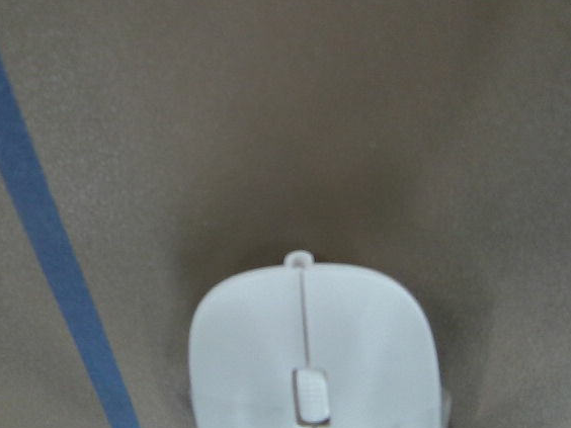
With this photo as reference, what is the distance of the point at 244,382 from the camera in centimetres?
11.1

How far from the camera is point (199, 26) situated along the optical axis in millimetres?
86

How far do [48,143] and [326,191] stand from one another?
6.1 cm

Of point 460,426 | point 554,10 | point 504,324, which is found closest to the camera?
point 554,10

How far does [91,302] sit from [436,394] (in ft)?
0.295

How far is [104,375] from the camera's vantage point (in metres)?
0.142

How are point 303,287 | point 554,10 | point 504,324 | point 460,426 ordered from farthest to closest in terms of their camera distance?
point 460,426 > point 504,324 > point 303,287 > point 554,10

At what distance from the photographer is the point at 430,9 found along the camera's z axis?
83 mm

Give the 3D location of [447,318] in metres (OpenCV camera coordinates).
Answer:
(0.042, 0.027, 0.122)

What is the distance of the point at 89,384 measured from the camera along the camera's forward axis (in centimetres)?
14.5

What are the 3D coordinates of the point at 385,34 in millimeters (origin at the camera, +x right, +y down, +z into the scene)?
(18, -32, 85)

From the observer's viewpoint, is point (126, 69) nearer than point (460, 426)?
Yes

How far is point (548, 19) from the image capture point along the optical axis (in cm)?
8.3

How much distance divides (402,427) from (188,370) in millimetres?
62

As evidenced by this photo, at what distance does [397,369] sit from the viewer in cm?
10.6

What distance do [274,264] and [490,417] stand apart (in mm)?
86

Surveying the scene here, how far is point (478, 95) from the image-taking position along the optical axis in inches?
3.56

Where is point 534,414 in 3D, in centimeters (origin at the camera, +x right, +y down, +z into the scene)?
(7.4, 6.0, 14.2)

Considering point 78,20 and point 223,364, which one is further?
point 223,364

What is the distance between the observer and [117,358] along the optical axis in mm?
137

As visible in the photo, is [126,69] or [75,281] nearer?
[126,69]

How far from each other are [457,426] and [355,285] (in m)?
0.077
